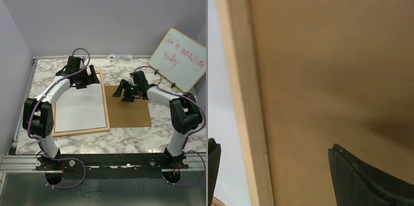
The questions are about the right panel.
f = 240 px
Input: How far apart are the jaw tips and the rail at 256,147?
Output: About 9.1 cm from the rail at 256,147.
